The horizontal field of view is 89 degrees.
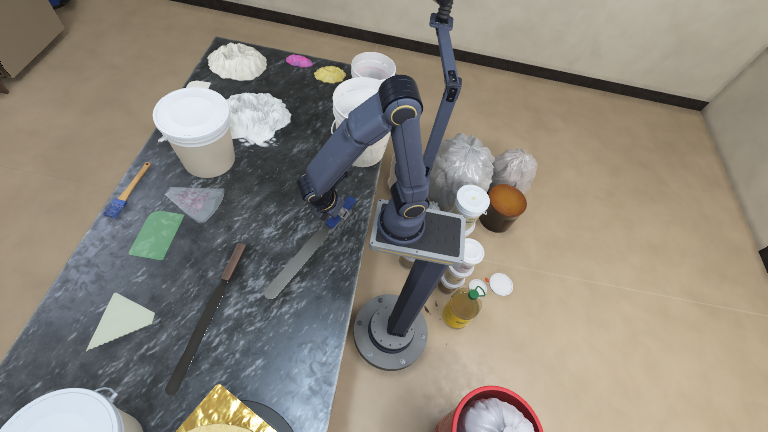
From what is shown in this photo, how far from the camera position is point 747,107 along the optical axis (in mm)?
2795

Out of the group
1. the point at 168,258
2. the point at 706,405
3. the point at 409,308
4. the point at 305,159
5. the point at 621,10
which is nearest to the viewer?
the point at 168,258

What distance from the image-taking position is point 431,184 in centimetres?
214.6

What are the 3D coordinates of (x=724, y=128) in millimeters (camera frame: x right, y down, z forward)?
(2557, -657, 2952)

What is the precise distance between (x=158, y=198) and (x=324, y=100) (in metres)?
0.664

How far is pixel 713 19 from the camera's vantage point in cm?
263.7

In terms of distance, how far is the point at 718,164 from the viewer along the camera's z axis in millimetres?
2898

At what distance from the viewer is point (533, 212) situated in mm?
2440

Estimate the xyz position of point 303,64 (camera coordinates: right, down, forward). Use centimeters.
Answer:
(-31.9, -60.0, 155.6)

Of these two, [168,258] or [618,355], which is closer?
[168,258]

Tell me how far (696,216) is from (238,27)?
353.0 cm

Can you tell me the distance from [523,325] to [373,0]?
243.4cm

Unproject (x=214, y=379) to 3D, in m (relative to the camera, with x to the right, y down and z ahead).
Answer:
(-0.402, 0.388, 0.933)

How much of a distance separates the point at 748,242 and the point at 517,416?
230.1 cm

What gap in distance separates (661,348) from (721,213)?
3.999 feet

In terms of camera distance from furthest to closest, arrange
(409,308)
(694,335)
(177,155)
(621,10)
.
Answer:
(621,10), (694,335), (409,308), (177,155)

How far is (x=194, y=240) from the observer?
111.3 centimetres

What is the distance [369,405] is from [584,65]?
2889 millimetres

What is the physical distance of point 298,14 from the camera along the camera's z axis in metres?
3.049

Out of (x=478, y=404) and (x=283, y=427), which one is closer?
(x=283, y=427)

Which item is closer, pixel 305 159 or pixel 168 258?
pixel 168 258

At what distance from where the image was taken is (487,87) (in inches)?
119.29

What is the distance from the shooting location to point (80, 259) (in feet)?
3.422
